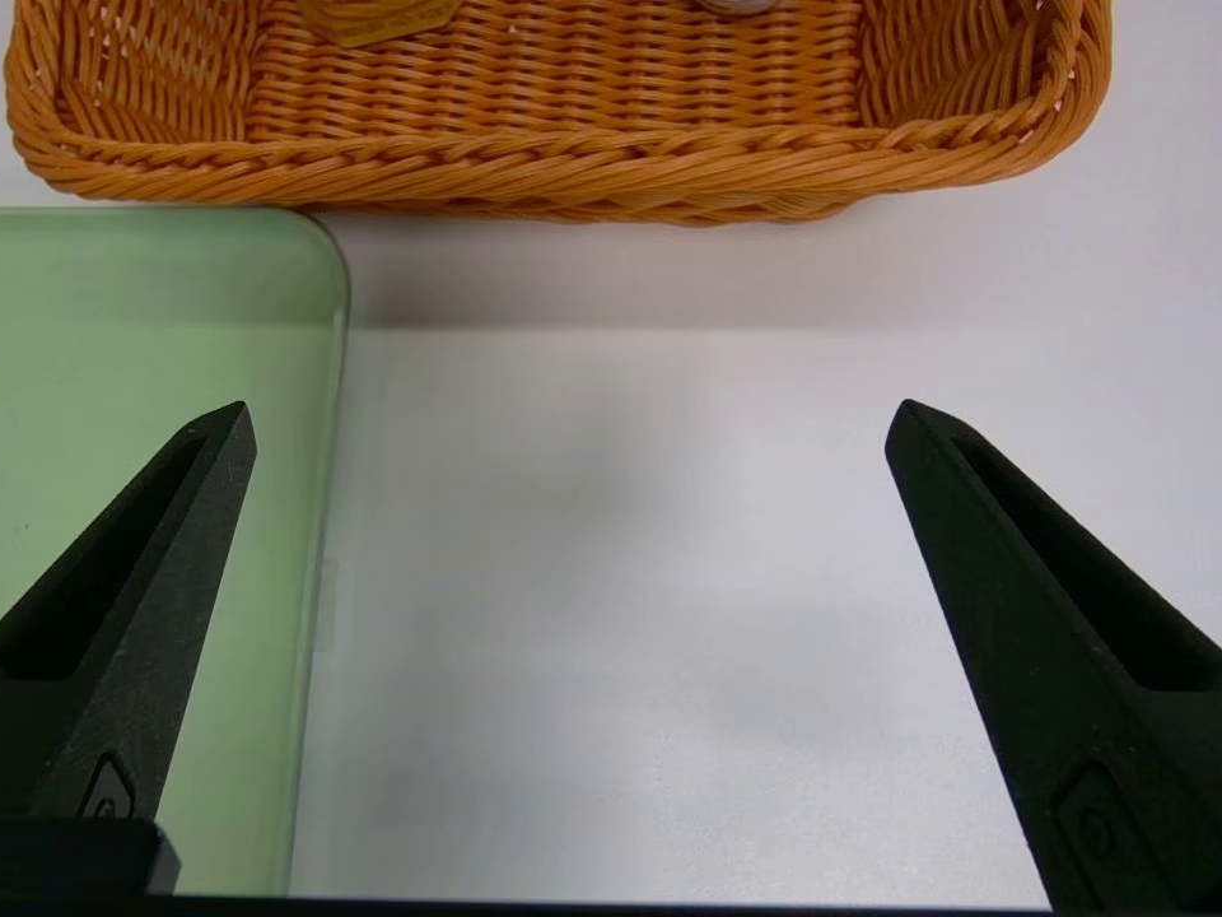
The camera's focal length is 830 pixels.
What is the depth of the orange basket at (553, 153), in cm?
22.0
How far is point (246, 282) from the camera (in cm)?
31.3
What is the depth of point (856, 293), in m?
0.285
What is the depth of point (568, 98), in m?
0.300
